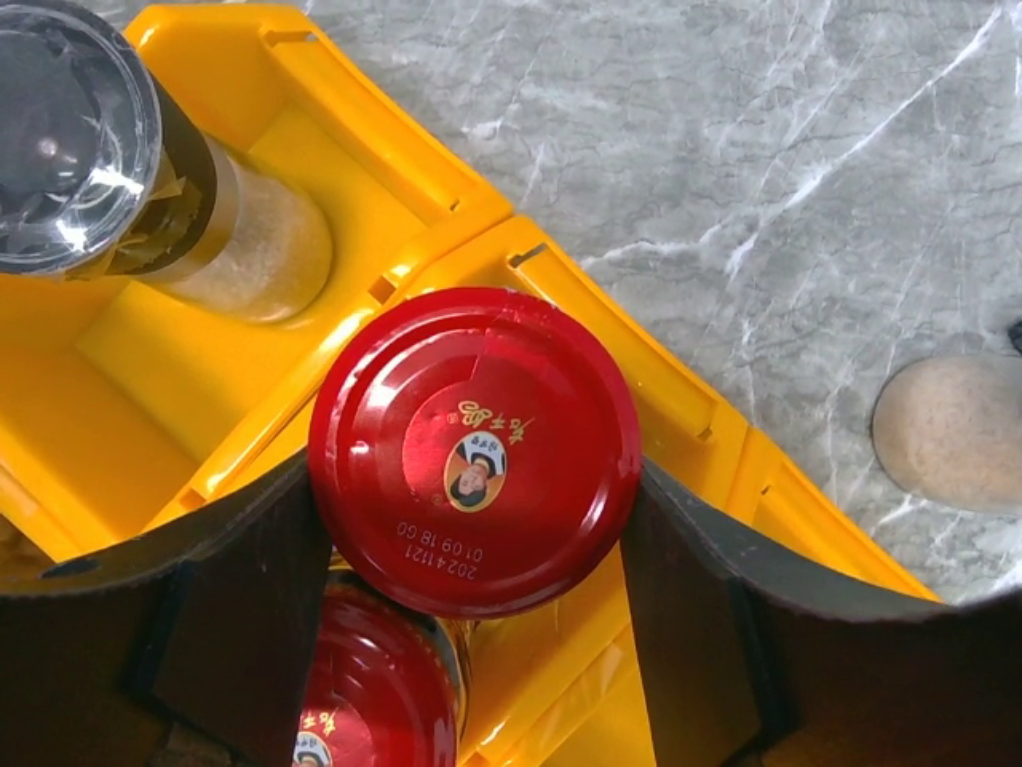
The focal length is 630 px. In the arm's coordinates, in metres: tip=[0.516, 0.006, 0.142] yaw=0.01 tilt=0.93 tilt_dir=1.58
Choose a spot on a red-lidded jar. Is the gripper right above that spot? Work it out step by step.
Red-lidded jar: at (476, 446)
Where the gripper would land: (484, 461)
Gap right in the picture ≈ -0.001 m
Gap up in the picture ≈ 0.004 m
Picture right, in the arm's axes = (cos(yaw), sin(yaw)) = (cos(0.01), sin(0.01)) = (1.000, 0.010)
Picture up, in the arm's axes = (-sin(yaw), cos(yaw)) = (-0.010, 1.000)
Move = gap right * picture right + gap up * picture up = -0.001 * (1.000, 0.010) + 0.004 * (-0.010, 1.000) = (-0.001, 0.004) m
Goal = tip + move = (0.516, 0.006) + (-0.001, 0.004) = (0.515, 0.010) m
Distance to move = sqrt((-0.001)^2 + 0.004^2) = 0.004 m
Lined up (within 0.02 m)? 0.004 < 0.02, so yes
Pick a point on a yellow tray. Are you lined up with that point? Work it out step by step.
Yellow tray: at (147, 406)
Where the gripper would land: (484, 461)
Gap right in the picture ≈ -0.150 m
Gap up in the picture ≈ 0.013 m
Picture right, in the arm's axes = (cos(yaw), sin(yaw)) = (cos(0.01), sin(0.01)) = (1.000, 0.010)
Picture up, in the arm's axes = (-sin(yaw), cos(yaw)) = (-0.010, 1.000)
Move = gap right * picture right + gap up * picture up = -0.150 * (1.000, 0.010) + 0.013 * (-0.010, 1.000) = (-0.150, 0.011) m
Goal = tip + move = (0.516, 0.006) + (-0.150, 0.011) = (0.366, 0.017) m
Distance to move = sqrt((-0.150)^2 + 0.011^2) = 0.150 m
Lined up (within 0.02 m)? 0.150 >= 0.02, so no
